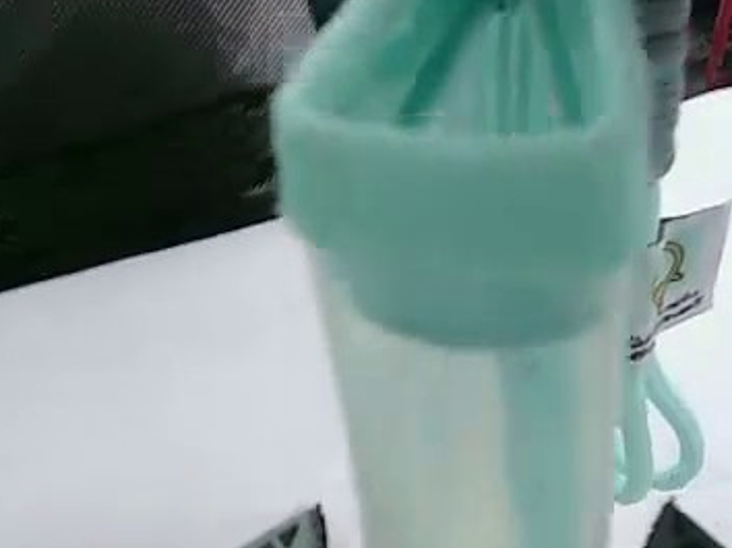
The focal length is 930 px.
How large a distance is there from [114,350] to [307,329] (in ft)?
0.279

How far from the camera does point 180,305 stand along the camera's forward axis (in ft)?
1.409

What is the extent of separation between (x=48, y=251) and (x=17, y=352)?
305mm

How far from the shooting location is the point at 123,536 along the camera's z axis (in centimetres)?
31.6

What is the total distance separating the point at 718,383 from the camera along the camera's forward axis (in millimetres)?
339

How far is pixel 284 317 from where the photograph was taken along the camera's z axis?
41.0 centimetres

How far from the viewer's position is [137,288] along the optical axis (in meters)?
0.446

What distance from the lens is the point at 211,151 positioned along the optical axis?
0.708 metres

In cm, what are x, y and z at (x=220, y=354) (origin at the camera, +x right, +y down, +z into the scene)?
(-6.2, 3.4, 39.4)

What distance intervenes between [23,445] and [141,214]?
0.367 m

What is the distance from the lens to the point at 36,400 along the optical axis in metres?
0.387

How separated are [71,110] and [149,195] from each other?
8.1cm

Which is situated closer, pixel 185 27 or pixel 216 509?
pixel 216 509

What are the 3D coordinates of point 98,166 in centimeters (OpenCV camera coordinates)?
(-19.3, -7.7, 68.6)

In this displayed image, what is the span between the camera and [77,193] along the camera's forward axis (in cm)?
69.0

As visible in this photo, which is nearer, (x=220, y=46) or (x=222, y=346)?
(x=222, y=346)

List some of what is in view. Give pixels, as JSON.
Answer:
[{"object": "pouch", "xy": [470, 367]}]
